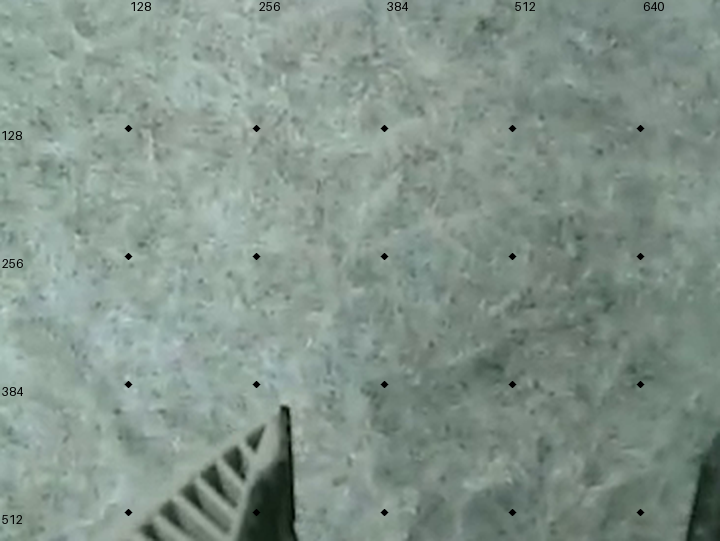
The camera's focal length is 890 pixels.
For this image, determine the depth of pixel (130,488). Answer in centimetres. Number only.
18.7
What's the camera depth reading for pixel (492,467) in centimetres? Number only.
19.6
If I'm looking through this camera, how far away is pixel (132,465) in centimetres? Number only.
18.7
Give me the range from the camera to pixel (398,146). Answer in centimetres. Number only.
20.4
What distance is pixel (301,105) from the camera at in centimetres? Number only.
20.3
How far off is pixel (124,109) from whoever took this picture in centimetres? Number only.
19.8
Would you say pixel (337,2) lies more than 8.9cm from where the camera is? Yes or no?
yes
